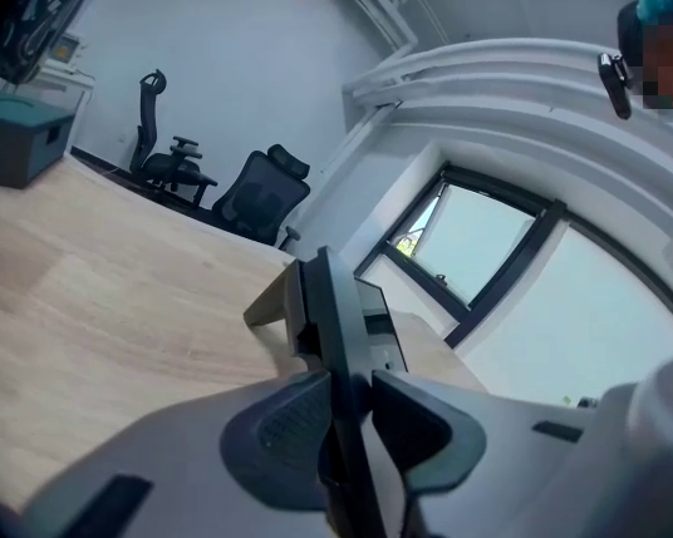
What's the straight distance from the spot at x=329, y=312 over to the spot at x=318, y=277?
Approximately 2.5 centimeters.

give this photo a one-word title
office

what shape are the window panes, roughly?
four-sided, roughly rectangular

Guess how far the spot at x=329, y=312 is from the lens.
Close to 10.5 centimeters.

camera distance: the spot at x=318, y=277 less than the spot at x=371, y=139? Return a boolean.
true

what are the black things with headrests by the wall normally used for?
they're normally used for sitting on, like at a desk.

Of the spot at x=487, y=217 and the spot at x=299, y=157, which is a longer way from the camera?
The spot at x=299, y=157 is the farther one.

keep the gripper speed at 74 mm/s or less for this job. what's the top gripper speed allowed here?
the gripper can go up to 74 mm/s.

